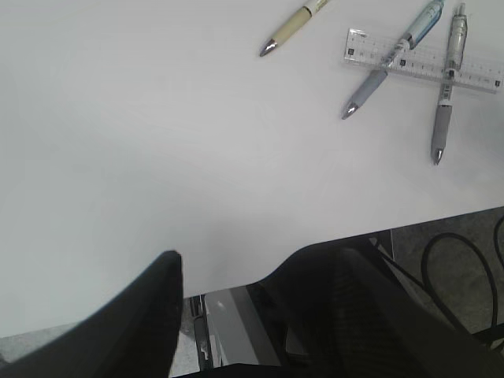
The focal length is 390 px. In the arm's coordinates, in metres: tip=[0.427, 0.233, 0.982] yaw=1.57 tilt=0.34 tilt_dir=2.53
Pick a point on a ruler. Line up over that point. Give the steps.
Ruler: at (366, 49)
Spot straight below the gripper: (206, 190)
Offset right in the picture ≈ 0.145 m
Offset up in the picture ≈ 0.126 m
Picture right, in the arm's axes = (cos(yaw), sin(yaw)) = (cos(1.57), sin(1.57)) = (0.001, 1.000)
Picture up, in the arm's axes = (-sin(yaw), cos(yaw)) = (-1.000, 0.001)
Move = offset right × picture right + offset up × picture up = 0.145 × (0.001, 1.000) + 0.126 × (-1.000, 0.001) = (-0.126, 0.145) m
New position = tip + move = (0.427, 0.233) + (-0.126, 0.145) = (0.301, 0.378) m
Distance to move = √((-0.126)² + 0.145²) = 0.192 m
Already lined up (within 0.02 m)? 0.192 ≥ 0.02, so no
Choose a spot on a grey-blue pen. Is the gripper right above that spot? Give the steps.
Grey-blue pen: at (429, 16)
Spot straight below the gripper: (206, 190)
Offset right in the picture ≈ 0.203 m
Offset up in the picture ≈ 0.156 m
Picture right, in the arm's axes = (cos(yaw), sin(yaw)) = (cos(1.57), sin(1.57)) = (0.001, 1.000)
Picture up, in the arm's axes = (-sin(yaw), cos(yaw)) = (-1.000, 0.001)
Move = offset right × picture right + offset up × picture up = 0.203 × (0.001, 1.000) + 0.156 × (-1.000, 0.001) = (-0.156, 0.203) m
New position = tip + move = (0.427, 0.233) + (-0.156, 0.203) = (0.271, 0.436) m
Distance to move = √((-0.156)² + 0.203²) = 0.256 m
Lined up (within 0.02 m)? 0.256 ≥ 0.02, so no
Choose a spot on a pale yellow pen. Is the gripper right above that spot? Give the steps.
Pale yellow pen: at (282, 35)
Spot straight below the gripper: (206, 190)
Offset right in the picture ≈ 0.065 m
Offset up in the picture ≈ 0.132 m
Picture right, in the arm's axes = (cos(yaw), sin(yaw)) = (cos(1.57), sin(1.57)) = (0.001, 1.000)
Picture up, in the arm's axes = (-sin(yaw), cos(yaw)) = (-1.000, 0.001)
Move = offset right × picture right + offset up × picture up = 0.065 × (0.001, 1.000) + 0.132 × (-1.000, 0.001) = (-0.132, 0.065) m
New position = tip + move = (0.427, 0.233) + (-0.132, 0.065) = (0.295, 0.298) m
Distance to move = √((-0.132)² + 0.065²) = 0.147 m
Lined up (within 0.02 m)? 0.147 ≥ 0.02, so no
